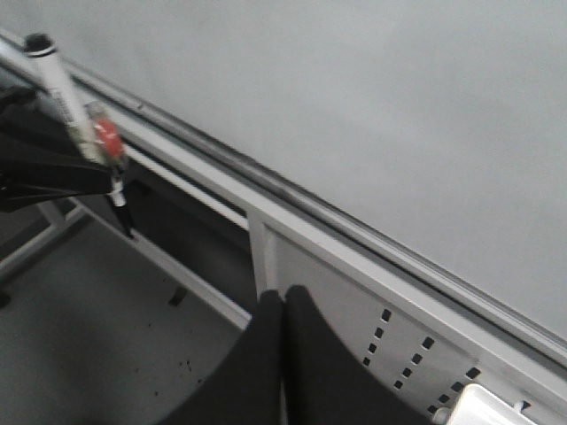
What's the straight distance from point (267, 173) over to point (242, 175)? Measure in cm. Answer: approx 5.1 cm
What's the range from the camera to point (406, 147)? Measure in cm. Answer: 22.9 cm.
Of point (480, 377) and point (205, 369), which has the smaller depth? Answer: Point (480, 377) is in front.
